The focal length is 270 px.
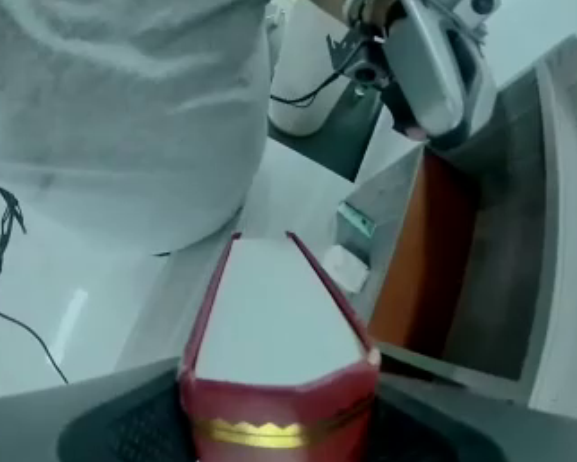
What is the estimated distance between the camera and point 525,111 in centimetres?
24.5

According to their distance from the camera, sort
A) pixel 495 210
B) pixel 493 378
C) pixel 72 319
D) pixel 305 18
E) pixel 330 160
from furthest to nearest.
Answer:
pixel 330 160, pixel 305 18, pixel 72 319, pixel 495 210, pixel 493 378

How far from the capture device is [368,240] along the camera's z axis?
0.704m

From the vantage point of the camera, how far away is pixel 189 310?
58.2cm

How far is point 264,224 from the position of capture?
661mm

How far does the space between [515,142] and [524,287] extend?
192 mm

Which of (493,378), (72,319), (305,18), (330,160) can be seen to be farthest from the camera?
(330,160)

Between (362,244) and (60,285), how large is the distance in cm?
77.9

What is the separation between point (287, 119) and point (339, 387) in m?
1.101

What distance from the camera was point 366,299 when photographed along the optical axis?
608 millimetres

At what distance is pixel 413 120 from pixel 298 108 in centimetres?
87.9

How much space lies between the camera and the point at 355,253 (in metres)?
0.690

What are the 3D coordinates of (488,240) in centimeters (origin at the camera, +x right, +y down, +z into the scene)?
(29.2, 1.5, 34.3)

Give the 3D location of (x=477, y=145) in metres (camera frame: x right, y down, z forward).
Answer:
(0.272, -0.122, 0.332)

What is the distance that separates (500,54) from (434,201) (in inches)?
18.01

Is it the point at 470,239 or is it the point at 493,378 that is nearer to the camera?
the point at 493,378

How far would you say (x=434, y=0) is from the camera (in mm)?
129

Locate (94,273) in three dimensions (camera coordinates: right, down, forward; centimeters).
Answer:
(-46.3, 10.2, 56.1)

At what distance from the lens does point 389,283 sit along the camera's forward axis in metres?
0.333

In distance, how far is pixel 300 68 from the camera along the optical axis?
811 mm

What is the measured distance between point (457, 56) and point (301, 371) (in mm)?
214

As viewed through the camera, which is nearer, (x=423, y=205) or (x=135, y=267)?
(x=423, y=205)

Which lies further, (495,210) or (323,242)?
(323,242)
